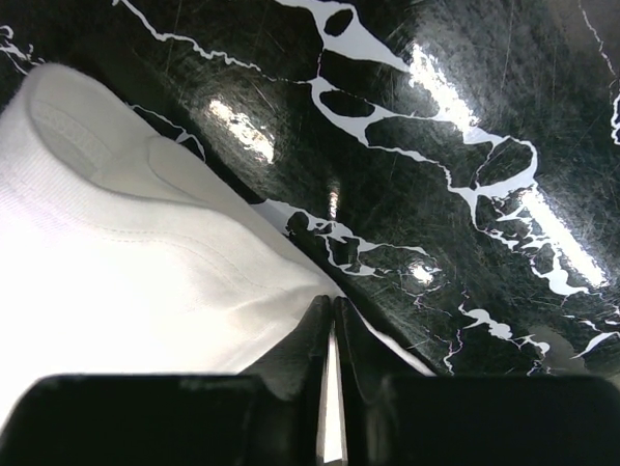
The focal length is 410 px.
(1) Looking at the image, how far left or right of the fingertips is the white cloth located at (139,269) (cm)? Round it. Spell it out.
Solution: Left six centimetres
